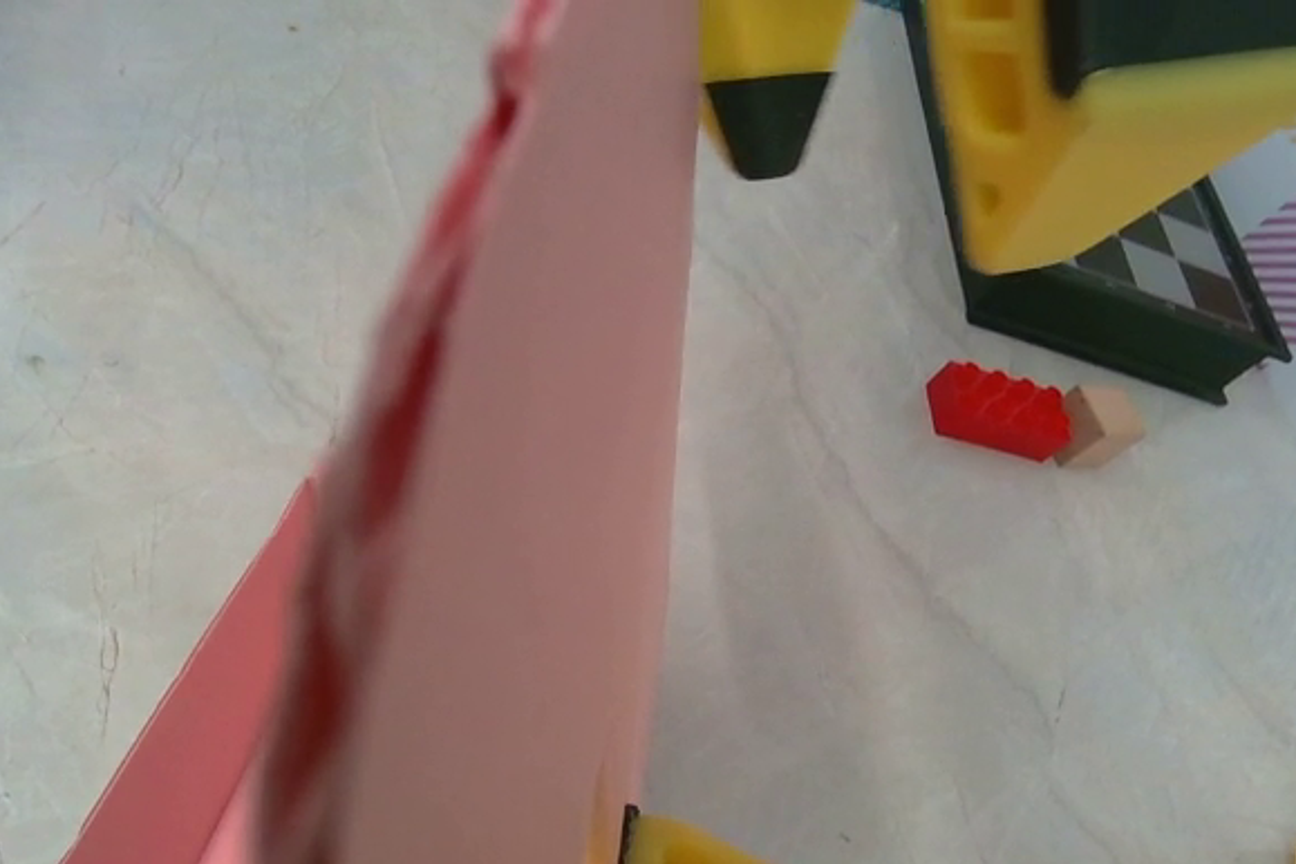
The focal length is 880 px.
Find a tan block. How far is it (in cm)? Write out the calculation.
Location: (1104, 415)
Opposite edges: (1100, 388), (1100, 464)
Size in the image = 464 - 388 = 76 px
Real size: about 3.8 cm
Distance from the camera = focal length * real size / size in the image = 880 * 3.8 / 76 = 44.0 cm
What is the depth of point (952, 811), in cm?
32.1
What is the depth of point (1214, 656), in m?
0.407
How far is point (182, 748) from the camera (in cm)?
19.2
